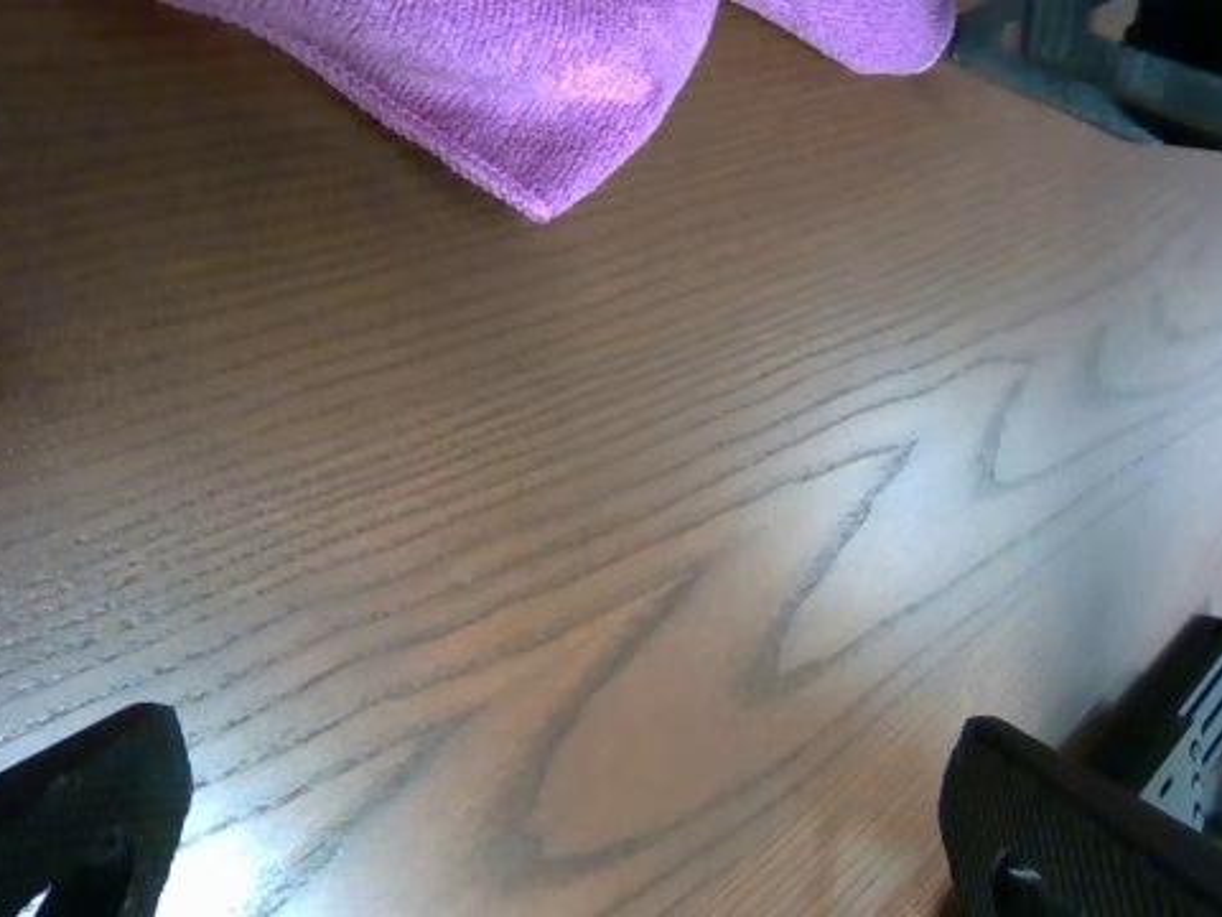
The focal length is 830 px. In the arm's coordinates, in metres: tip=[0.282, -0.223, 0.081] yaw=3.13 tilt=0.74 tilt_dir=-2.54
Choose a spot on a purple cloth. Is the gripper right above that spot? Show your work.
Purple cloth: pixel (528, 87)
Going straight down, the gripper lands at: (286, 601)
Error right in the image ≈ 0.044 m
Error up in the image ≈ 0.107 m
Image right, in the arm's axes = (cos(yaw), sin(yaw)) = (cos(3.13), sin(3.13)) = (-1.000, 0.012)
Image up, in the arm's axes = (-sin(yaw), cos(yaw)) = (-0.012, -1.000)
Move = error right × image right + error up × image up = 0.044 × (-1.000, 0.012) + 0.107 × (-0.012, -1.000) = (-0.045, -0.106) m
New position = tip + move = (0.282, -0.223) + (-0.045, -0.106) = (0.237, -0.329) m
Length of the move = √((-0.045)² + (-0.106)²) = 0.115 m
Lined up (within 0.02 m)? 0.115 ≥ 0.02, so no
